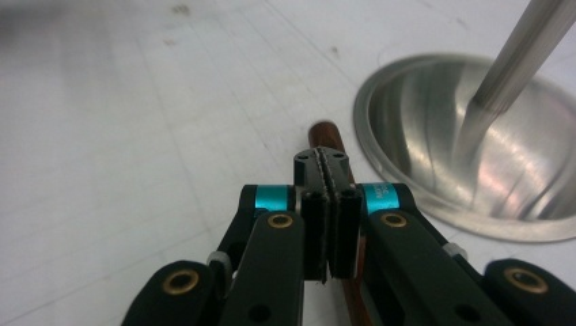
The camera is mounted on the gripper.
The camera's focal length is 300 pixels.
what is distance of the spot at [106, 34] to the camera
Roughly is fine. 10 in
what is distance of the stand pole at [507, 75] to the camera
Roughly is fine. 6 in
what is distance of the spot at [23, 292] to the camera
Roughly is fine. 5 in
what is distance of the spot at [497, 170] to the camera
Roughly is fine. 6 in
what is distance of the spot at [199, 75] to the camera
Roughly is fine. 9 in
